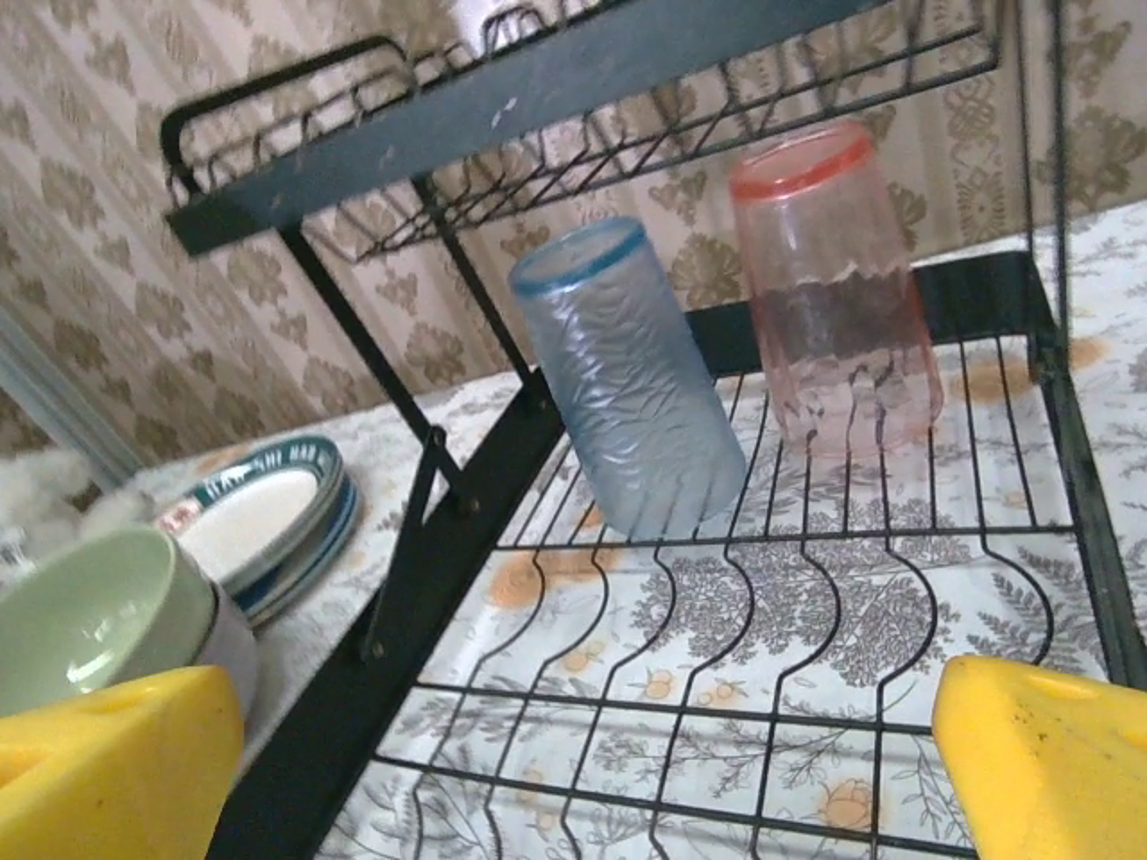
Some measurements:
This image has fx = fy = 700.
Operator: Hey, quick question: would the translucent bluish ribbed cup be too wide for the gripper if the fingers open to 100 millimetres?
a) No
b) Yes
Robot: a)
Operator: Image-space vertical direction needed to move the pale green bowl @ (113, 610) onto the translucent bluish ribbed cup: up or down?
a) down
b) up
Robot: b)
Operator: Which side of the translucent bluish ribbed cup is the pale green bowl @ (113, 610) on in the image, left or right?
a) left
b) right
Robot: a)
